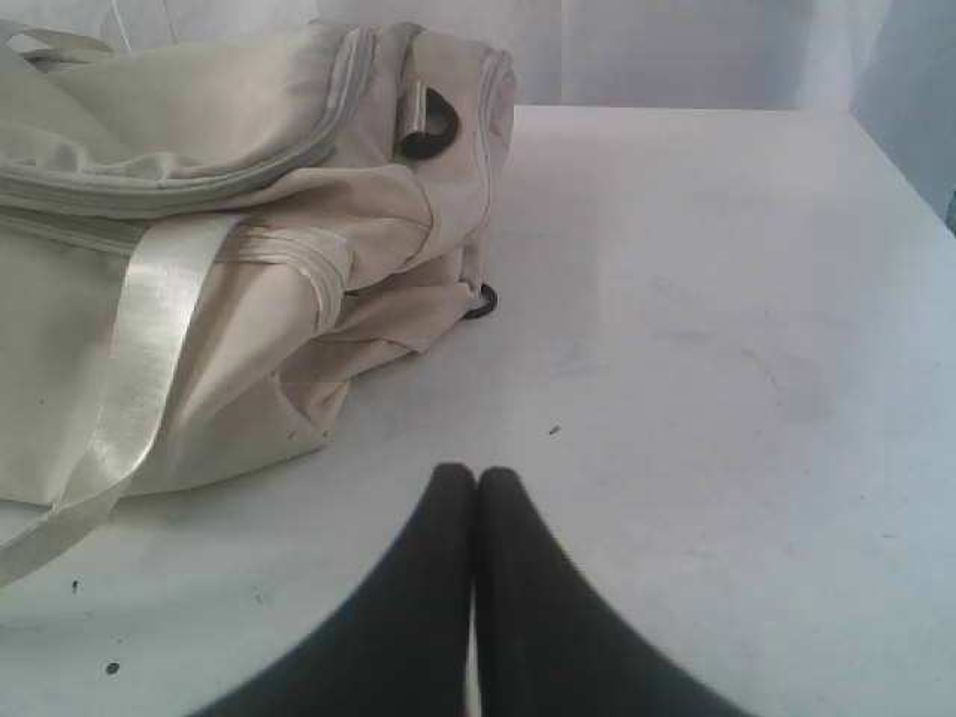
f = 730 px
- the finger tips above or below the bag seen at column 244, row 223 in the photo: Below
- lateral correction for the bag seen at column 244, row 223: Left: 8 cm
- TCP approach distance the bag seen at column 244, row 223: 16 cm
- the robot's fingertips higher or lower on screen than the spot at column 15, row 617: Higher
